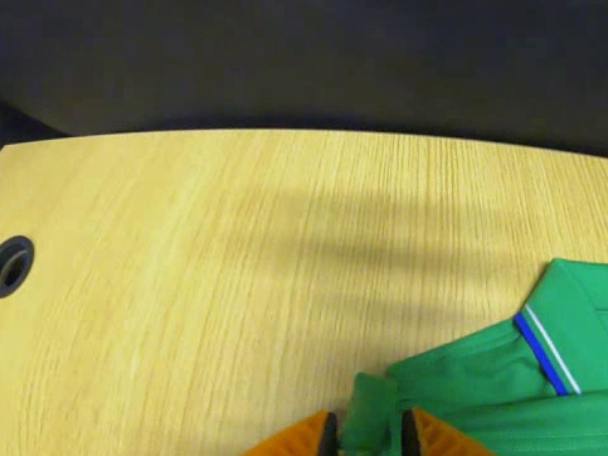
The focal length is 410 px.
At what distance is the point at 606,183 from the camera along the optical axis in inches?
8.26

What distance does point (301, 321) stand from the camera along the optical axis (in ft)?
0.66

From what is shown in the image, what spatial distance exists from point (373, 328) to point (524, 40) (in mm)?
201

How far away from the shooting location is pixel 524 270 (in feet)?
0.63

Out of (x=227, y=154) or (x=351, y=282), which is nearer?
(x=351, y=282)

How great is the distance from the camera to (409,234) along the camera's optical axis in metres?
0.21

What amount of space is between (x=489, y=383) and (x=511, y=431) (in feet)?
0.11

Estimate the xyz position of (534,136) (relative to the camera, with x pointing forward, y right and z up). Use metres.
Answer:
(0.238, 0.154, 0.075)

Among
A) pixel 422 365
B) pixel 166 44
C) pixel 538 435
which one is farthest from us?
pixel 166 44

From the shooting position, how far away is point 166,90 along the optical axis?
0.27 meters

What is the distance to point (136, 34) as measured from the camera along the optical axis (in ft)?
0.72

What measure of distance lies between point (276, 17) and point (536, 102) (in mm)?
169

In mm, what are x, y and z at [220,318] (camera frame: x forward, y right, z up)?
(208, -46, -53)

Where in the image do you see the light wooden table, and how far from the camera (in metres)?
(170, 300), 0.219 metres

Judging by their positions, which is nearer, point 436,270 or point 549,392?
point 549,392

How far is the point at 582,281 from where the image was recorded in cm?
17.4

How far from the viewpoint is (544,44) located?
0.18 meters

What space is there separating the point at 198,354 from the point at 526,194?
0.711 feet
